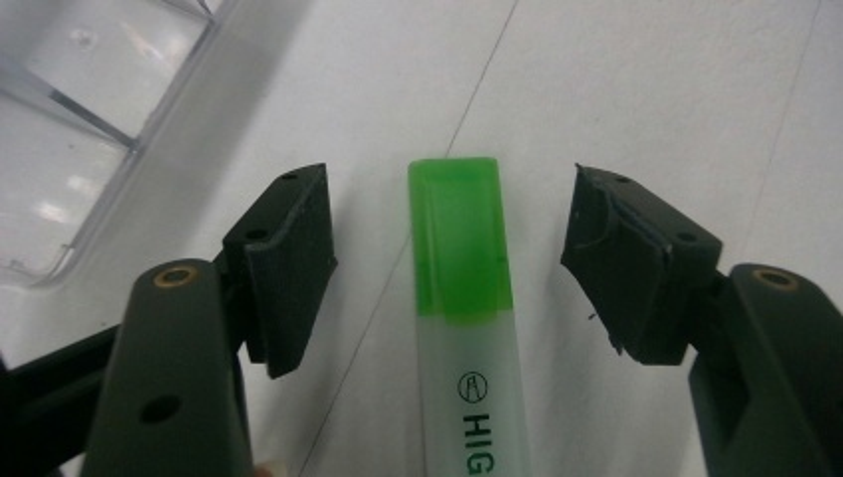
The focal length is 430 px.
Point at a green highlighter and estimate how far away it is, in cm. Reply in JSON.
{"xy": [470, 370], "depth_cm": 9.7}
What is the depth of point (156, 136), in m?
0.116
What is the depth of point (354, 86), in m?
0.121
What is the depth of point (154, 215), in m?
0.113
